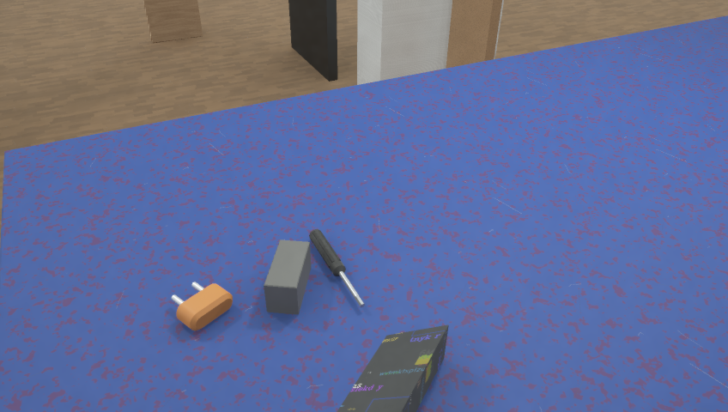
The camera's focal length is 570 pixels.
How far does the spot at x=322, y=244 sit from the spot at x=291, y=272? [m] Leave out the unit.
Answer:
0.06
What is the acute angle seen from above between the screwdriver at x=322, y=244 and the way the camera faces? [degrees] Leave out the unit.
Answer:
26
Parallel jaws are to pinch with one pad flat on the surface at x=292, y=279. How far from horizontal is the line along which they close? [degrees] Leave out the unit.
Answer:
90
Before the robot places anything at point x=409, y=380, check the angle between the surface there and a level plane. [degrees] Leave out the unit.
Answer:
37
